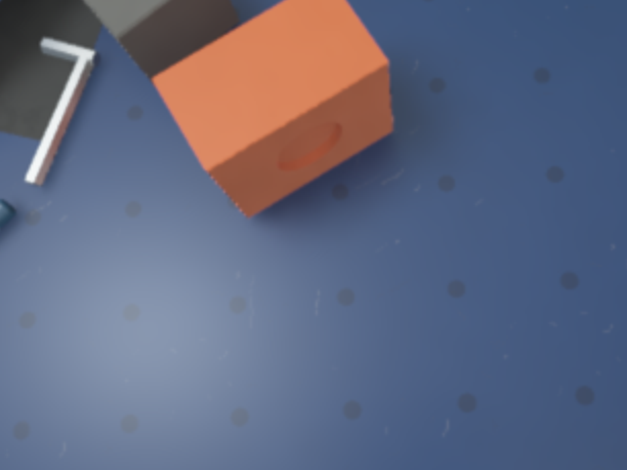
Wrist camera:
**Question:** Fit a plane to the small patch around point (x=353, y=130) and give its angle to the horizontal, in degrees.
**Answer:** 90

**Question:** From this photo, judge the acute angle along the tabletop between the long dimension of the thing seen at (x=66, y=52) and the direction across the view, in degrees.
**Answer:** 71

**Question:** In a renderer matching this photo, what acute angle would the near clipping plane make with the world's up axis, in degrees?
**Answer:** 73

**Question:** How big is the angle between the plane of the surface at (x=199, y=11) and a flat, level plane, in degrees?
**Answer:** 90

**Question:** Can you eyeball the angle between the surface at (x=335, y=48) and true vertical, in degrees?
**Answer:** 90

